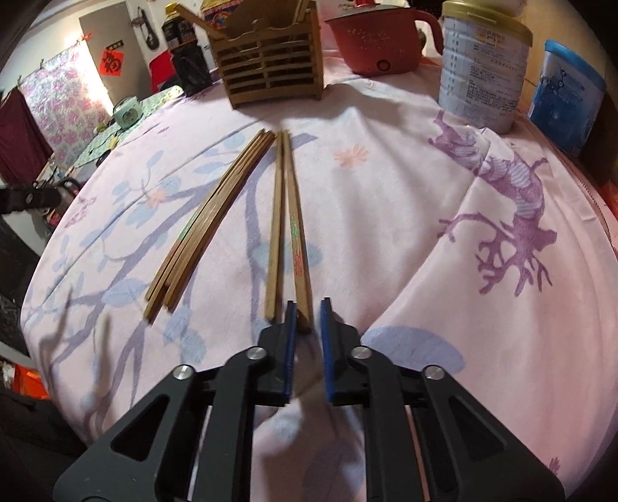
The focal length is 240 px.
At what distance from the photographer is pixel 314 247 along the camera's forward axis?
153 mm

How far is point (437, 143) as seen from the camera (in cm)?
20.6

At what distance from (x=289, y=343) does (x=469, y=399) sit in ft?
0.22

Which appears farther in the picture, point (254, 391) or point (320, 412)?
point (320, 412)

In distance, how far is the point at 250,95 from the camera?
29.5 cm

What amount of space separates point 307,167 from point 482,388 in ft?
0.69

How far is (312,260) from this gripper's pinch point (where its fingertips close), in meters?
0.03

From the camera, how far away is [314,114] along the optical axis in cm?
26.1

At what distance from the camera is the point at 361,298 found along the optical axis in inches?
5.10

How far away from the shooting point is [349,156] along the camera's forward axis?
202 mm

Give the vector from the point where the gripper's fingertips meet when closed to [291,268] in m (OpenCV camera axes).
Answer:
(-0.013, -0.023, 0.018)

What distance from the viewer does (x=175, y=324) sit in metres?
0.13

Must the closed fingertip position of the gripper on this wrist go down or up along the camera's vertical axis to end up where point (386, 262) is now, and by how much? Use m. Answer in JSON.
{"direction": "up", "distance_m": 0.027}

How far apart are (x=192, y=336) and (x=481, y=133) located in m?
0.36

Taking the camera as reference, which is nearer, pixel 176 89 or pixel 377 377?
pixel 377 377

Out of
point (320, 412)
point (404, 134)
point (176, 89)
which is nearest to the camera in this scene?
point (320, 412)

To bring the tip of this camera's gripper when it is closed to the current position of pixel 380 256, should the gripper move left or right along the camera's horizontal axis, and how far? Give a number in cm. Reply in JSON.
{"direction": "right", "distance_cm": 4.3}

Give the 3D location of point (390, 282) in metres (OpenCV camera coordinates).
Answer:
(0.047, 0.020, 0.133)

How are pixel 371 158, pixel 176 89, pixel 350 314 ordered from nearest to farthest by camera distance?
pixel 350 314 → pixel 371 158 → pixel 176 89

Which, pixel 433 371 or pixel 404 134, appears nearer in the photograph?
pixel 433 371

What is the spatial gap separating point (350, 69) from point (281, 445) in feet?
1.74

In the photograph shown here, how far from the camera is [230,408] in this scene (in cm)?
5.1

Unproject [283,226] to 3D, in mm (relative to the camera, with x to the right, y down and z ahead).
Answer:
(-18, -14, 166)

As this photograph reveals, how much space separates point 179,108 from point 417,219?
0.51 m

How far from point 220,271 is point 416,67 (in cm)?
45.3

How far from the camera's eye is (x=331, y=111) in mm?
259

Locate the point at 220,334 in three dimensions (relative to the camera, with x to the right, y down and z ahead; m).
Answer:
(-0.052, 0.051, 0.127)
